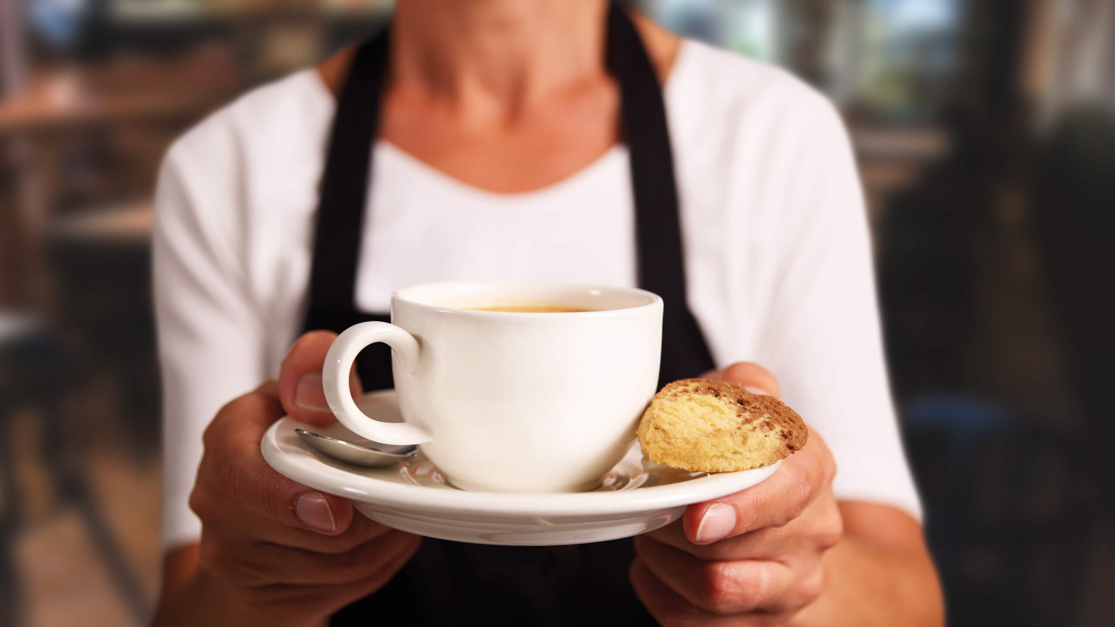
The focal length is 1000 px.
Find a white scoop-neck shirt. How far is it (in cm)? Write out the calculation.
Pixel: (555, 230)
Opposite edges: (154, 247), (867, 258)
Size in pixels = sqrt((867 - 154)^2 + (258 - 247)^2) = 713 px
Physical size ≈ 40.2 cm
Distance from the camera = focal length * physical size / size in pixels = 1000 * 40.2 / 713 = 56.4 cm
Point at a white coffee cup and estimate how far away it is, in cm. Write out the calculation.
Pixel: (510, 379)
Opposite edges: (322, 379), (657, 379)
Size in pixels = 657 - 322 = 335 px
Physical size ≈ 10.7 cm
Distance from the camera = focal length * physical size / size in pixels = 1000 * 10.7 / 335 = 31.9 cm
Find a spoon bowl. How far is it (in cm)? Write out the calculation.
Pixel: (358, 450)
Opposite edges: (295, 432), (411, 457)
Size in pixels = sqrt((411 - 295)^2 + (457 - 432)^2) = 119 px
Physical size ≈ 4.0 cm
Distance from the camera = focal length * physical size / size in pixels = 1000 * 4.0 / 119 = 33.6 cm
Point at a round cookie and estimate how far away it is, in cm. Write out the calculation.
Pixel: (718, 429)
Opposite edges: (640, 424), (807, 433)
Size in pixels = sqrt((807 - 640)^2 + (433 - 424)^2) = 167 px
Physical size ≈ 5.3 cm
Distance from the camera = focal length * physical size / size in pixels = 1000 * 5.3 / 167 = 31.7 cm
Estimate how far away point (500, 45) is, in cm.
58.9
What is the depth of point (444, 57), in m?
0.599
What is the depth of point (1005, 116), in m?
0.664
